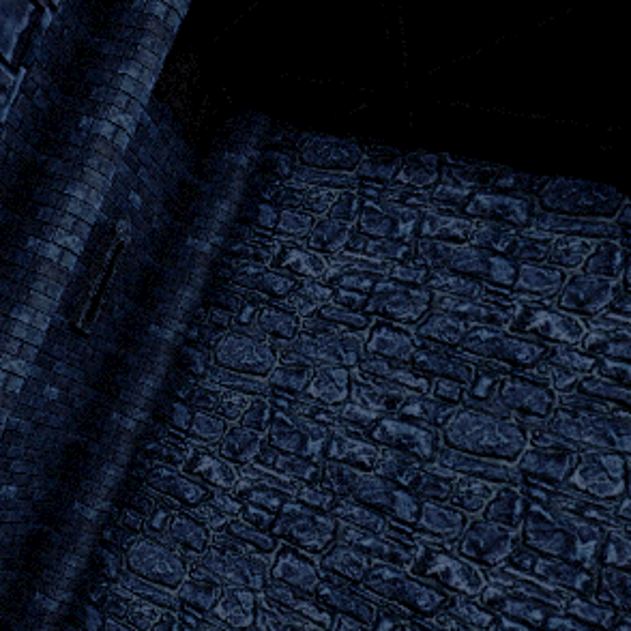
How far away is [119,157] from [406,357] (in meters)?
4.80

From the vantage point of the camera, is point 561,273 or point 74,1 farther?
point 561,273

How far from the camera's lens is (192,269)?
10.7 meters

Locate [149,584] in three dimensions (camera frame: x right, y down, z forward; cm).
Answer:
(-248, 403, 964)

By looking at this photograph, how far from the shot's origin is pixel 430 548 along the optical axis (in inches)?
363

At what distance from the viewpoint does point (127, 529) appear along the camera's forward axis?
9.95 metres

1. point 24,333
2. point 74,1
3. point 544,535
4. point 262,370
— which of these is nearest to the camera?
point 24,333

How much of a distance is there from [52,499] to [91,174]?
5235 millimetres

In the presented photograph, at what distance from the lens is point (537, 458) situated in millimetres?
9369

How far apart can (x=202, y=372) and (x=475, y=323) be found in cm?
395

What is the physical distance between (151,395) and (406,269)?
420 cm

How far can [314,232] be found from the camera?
10873 mm

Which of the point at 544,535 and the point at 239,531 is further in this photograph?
the point at 239,531

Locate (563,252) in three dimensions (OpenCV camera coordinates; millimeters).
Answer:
(3148, -772, 10125)

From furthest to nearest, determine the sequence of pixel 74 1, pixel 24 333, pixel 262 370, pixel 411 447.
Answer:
pixel 262 370, pixel 411 447, pixel 74 1, pixel 24 333

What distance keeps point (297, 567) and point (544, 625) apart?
121 inches

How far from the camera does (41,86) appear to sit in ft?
24.2

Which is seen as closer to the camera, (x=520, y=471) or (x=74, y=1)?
(x=74, y=1)

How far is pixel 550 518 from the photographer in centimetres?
912

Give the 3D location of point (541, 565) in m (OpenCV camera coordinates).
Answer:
(2.71, 3.13, 8.96)

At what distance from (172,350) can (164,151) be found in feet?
9.75

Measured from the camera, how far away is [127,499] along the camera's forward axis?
10092mm

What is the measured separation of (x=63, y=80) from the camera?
7683 mm
